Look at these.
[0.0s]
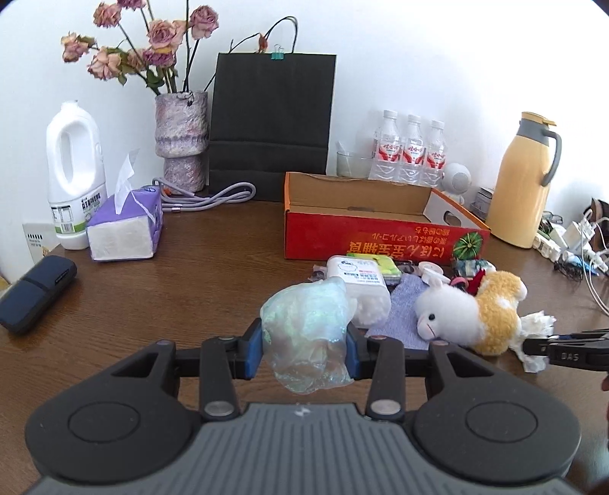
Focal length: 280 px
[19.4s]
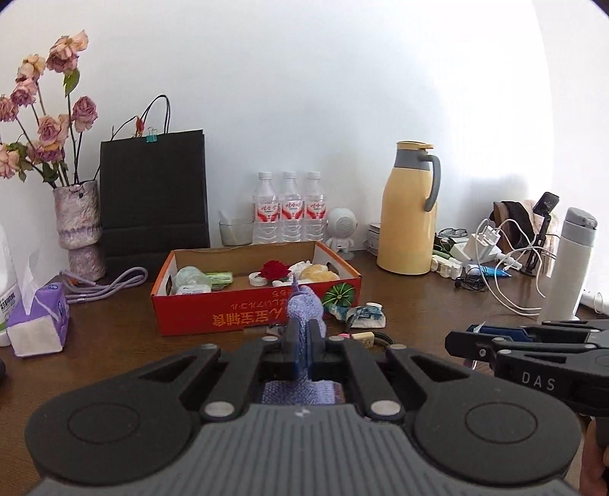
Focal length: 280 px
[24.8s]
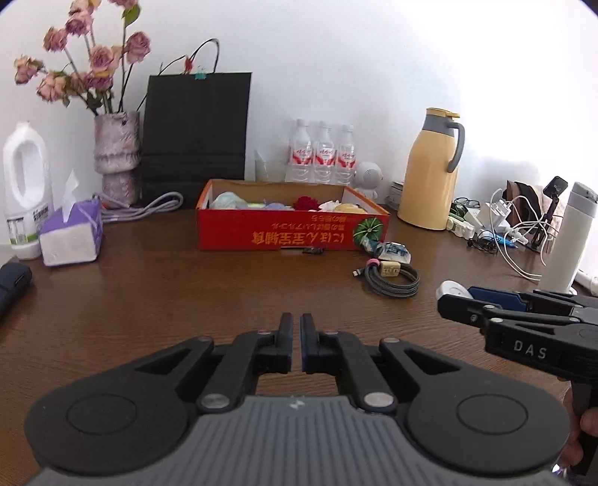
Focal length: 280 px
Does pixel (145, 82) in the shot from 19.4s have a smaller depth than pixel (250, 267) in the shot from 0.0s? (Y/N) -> N
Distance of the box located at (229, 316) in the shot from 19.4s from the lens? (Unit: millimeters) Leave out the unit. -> 408
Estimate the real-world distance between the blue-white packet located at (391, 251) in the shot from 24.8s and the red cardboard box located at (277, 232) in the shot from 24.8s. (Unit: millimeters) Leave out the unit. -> 197
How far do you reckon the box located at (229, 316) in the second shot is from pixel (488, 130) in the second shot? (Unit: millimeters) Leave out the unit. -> 1112
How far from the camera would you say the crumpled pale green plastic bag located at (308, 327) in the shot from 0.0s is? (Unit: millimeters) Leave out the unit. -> 132
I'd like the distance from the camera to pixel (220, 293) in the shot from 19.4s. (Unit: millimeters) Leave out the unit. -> 391
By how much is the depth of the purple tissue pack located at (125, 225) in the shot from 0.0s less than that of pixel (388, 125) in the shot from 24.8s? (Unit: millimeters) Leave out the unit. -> 426
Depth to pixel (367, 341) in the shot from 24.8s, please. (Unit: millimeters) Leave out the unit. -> 281
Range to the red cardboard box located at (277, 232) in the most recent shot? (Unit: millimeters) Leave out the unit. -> 445
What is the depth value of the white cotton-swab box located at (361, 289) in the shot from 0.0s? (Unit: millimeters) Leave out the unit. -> 272
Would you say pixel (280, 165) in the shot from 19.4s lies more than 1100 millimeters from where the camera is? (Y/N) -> N
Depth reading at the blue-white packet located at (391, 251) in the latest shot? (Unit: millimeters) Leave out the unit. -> 465
